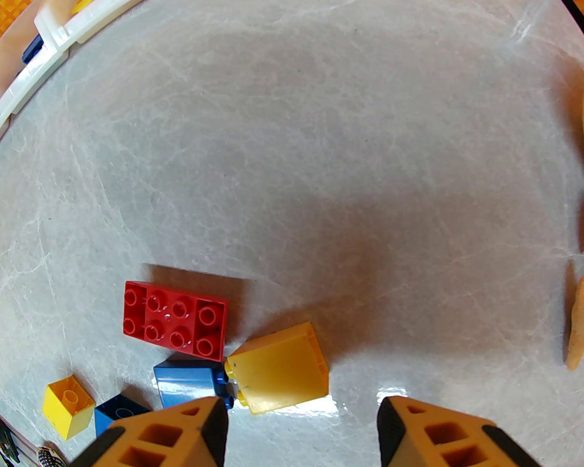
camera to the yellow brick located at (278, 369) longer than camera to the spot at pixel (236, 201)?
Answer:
Nope.
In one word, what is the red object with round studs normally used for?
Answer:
Building
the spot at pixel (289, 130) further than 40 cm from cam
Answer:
Nope.
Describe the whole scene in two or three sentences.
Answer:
Red, blue and yellow toy bricks lie on a grey surface with pale veins, near the two orange and black gripper fingers. Part of a white object shows in the top left corner, and some orange-brown items are cut off at the right edge. Much of the surface in the middle is bare.
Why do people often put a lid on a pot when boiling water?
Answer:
A lid keeps the heat in, so the water boils sooner.
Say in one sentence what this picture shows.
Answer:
A gripper is held over a grey marbled surface with a few colourful toy bricks on it.
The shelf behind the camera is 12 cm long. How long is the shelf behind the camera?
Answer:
12 cm
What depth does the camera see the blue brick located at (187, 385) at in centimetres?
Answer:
14.9
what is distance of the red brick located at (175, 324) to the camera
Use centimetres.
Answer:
14.9
